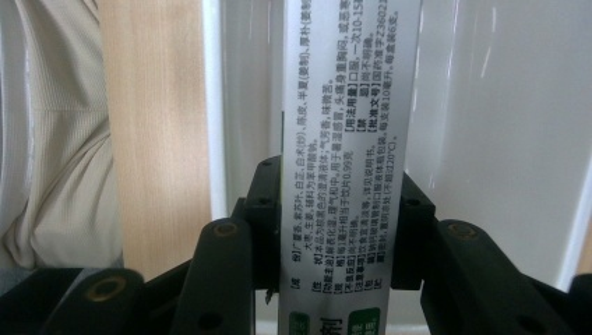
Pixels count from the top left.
depth of the spot at pixel (x=341, y=267)
(in millimetres)
Answer:
75
Please tell me the depth of the spot at pixel (x=317, y=162) as seen from the camera. (in millimetres)
Answer:
70
Work out which of the box at (x=349, y=105) and the spot at pixel (x=73, y=113) is closer to the camera.
Answer:
box at (x=349, y=105)
When you look at this picture and think about how far things are from the camera, which would you say is nearer, the spot at pixel (x=238, y=70) or the spot at pixel (x=249, y=205)?
Answer:
spot at pixel (x=249, y=205)
Camera-to-spot at pixel (x=546, y=78) range? (in millimetres)
Answer:
252
Camera distance of the spot at pixel (x=342, y=95)? (in millimetres)
Answer:
66
